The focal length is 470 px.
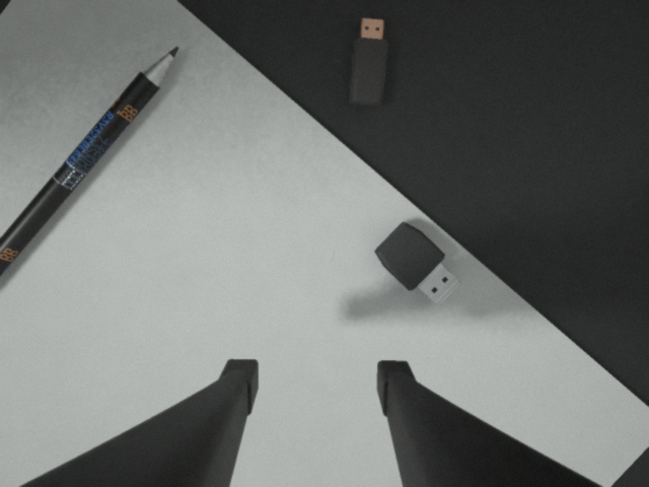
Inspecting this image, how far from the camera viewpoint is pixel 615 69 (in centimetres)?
17.0

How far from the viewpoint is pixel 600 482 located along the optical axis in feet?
0.628

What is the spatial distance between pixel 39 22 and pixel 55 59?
0.49 inches

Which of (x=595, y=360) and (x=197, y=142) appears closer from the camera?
(x=197, y=142)

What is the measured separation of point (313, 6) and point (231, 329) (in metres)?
0.119

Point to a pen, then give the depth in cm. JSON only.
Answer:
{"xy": [82, 159], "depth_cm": 15.6}

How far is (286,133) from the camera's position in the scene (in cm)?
16.6

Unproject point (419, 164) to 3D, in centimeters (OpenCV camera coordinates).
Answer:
(3.5, -2.9, 17.2)

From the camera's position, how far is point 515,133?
17.2 cm

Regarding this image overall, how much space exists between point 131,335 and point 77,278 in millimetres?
28

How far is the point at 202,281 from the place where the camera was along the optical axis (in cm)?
17.2

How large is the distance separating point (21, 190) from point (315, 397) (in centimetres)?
13.0

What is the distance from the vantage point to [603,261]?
0.181 meters

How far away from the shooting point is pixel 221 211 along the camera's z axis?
0.552 ft

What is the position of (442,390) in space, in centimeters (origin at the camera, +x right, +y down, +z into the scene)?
(4.6, 5.7, 18.2)

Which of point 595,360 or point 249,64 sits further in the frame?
point 595,360

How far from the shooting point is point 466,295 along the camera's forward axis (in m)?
0.177

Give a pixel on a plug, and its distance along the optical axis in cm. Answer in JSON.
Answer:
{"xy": [417, 263], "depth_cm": 16.5}
